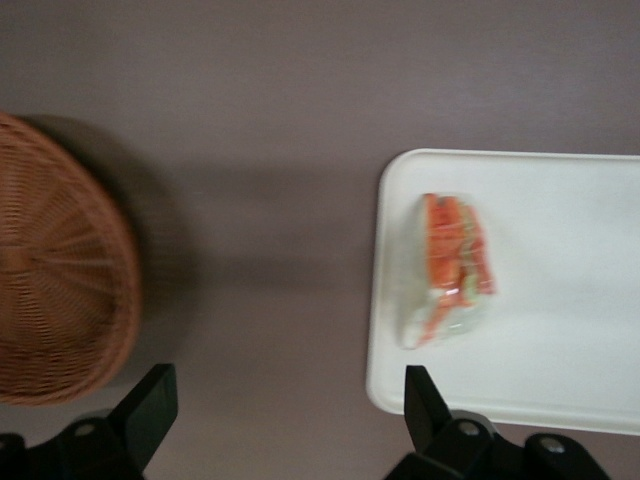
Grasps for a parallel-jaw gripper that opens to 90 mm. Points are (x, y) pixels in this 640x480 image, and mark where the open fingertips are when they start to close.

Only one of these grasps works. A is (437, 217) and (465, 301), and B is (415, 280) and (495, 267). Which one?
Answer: B

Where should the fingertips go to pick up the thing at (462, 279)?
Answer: [[410, 273], [496, 255]]

